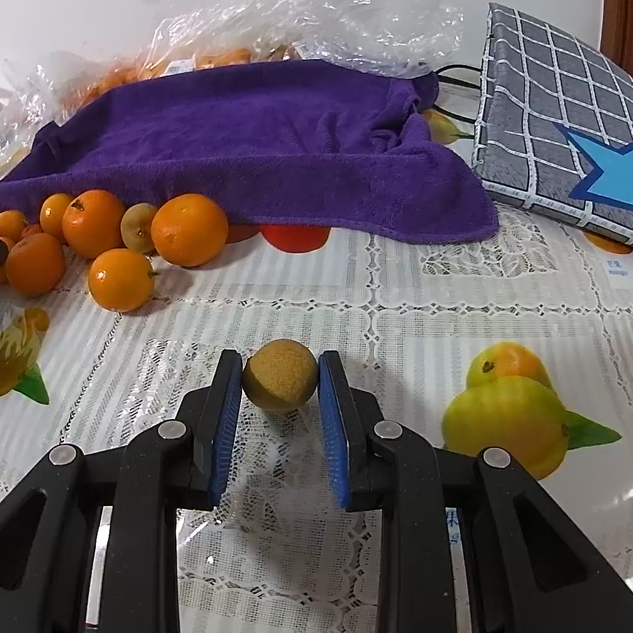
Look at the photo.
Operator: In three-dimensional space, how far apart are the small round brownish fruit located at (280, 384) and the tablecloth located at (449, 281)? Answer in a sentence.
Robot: The estimated distance from the tablecloth located at (449, 281) to the small round brownish fruit located at (280, 384) is 9.7 cm.
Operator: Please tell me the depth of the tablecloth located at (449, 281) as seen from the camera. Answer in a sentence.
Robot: The z-distance from the camera to the tablecloth located at (449, 281) is 15.8 cm.
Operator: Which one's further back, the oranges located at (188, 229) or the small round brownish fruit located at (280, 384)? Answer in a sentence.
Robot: Out of the oranges located at (188, 229) and the small round brownish fruit located at (280, 384), the one further from the camera is the oranges.
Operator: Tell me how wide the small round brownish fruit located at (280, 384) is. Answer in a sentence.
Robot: A grasp on the small round brownish fruit located at (280, 384) requires a jaw opening of about 2.6 cm.
